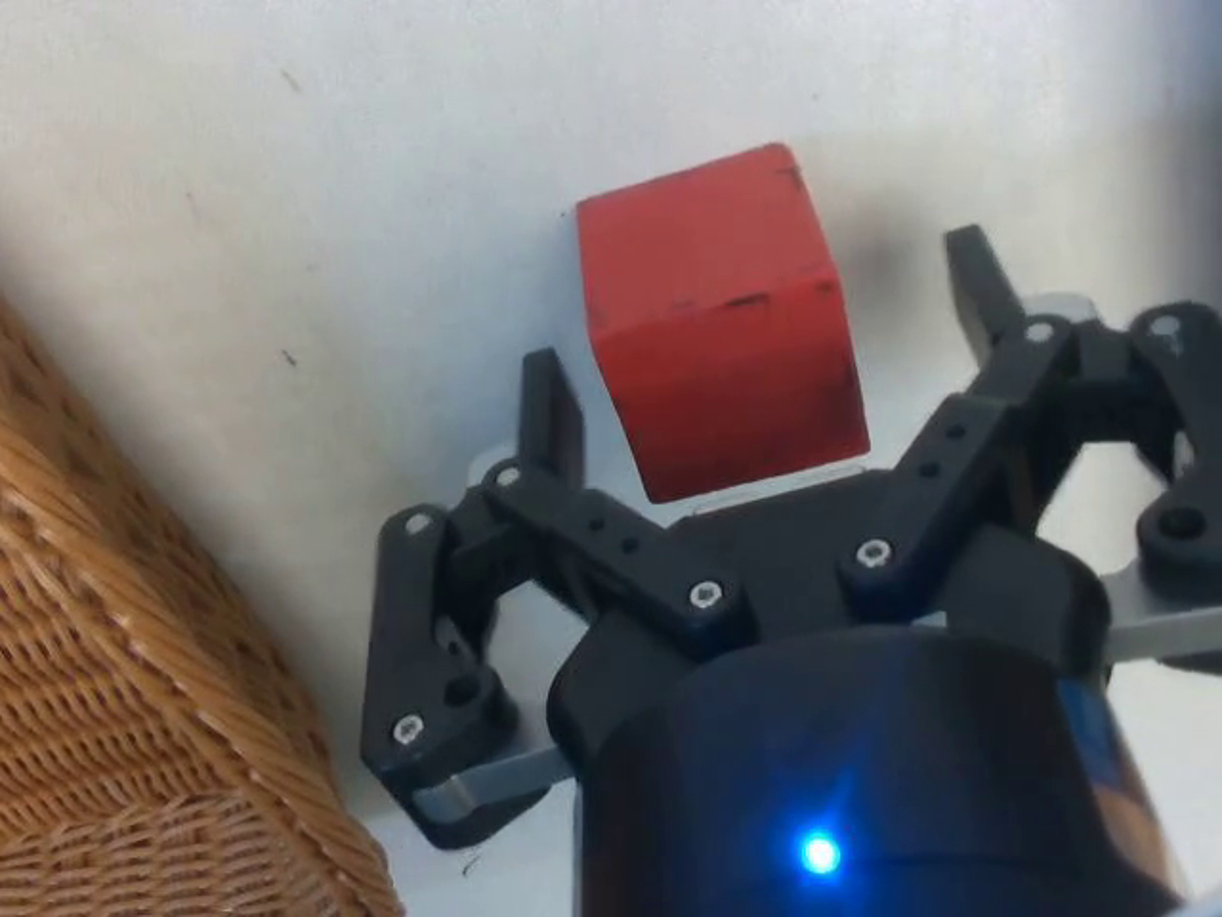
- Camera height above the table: 227mm
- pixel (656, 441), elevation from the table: 52mm
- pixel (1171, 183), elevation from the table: 0mm
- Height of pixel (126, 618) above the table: 64mm
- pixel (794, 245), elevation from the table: 39mm
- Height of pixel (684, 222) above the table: 21mm
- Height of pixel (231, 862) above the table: 31mm
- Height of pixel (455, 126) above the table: 0mm
